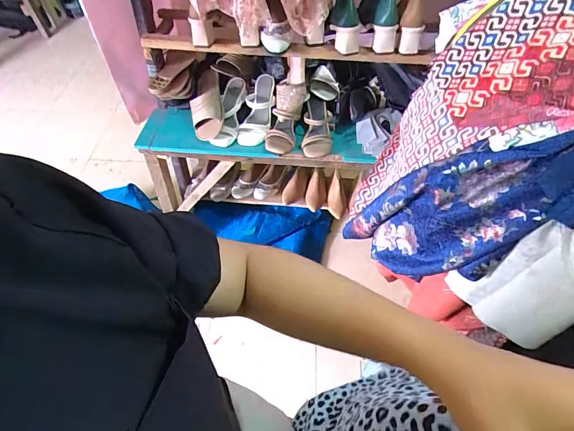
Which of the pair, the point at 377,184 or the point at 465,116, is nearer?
the point at 465,116

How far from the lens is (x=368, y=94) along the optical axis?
1087mm

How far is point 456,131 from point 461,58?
157mm

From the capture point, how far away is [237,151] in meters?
1.06

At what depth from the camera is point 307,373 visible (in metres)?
1.34

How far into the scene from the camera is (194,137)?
107.5cm

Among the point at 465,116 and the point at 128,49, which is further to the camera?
the point at 128,49

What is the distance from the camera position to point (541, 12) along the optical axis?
1.918 ft

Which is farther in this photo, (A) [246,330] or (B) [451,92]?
(A) [246,330]

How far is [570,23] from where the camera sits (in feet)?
1.82

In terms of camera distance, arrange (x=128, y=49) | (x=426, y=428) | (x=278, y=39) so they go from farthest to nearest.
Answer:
(x=128, y=49) > (x=278, y=39) > (x=426, y=428)

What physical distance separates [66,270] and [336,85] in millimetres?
1002

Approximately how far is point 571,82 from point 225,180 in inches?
45.86

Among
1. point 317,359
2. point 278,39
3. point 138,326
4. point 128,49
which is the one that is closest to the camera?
point 138,326

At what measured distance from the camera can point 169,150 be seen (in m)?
1.07

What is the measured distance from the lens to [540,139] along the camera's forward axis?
0.54 m

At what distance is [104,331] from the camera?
0.655 ft

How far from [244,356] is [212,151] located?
782 mm

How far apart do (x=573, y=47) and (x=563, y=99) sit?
8.8 cm

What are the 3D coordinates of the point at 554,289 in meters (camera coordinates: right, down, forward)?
(0.427, 0.117, 0.562)

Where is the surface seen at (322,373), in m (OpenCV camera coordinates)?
(0.134, 0.588, 1.313)

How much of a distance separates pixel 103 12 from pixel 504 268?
3.724 ft

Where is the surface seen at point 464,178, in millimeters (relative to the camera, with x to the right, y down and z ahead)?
(305, -64, 605)
